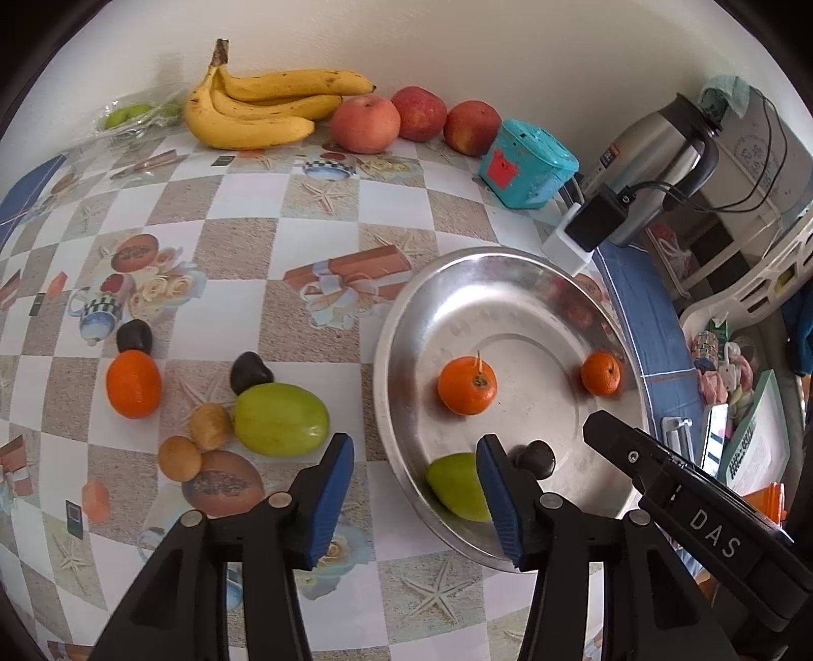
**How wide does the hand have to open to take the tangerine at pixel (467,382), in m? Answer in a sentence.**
The true width of the tangerine at pixel (467,382) is 0.035 m.

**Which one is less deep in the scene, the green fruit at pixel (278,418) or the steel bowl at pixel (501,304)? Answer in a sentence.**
Between the green fruit at pixel (278,418) and the steel bowl at pixel (501,304), the one that comes first in depth is the green fruit.

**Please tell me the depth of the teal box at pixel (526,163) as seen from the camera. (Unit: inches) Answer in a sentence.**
The depth of the teal box at pixel (526,163) is 10.0 in.

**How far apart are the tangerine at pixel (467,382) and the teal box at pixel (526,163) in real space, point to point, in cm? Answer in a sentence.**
A straight line from the tangerine at pixel (467,382) to the teal box at pixel (526,163) would be 23.8 cm long.

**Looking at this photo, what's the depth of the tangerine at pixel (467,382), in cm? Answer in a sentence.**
Looking through the camera, the tangerine at pixel (467,382) is about 17.9 cm away.

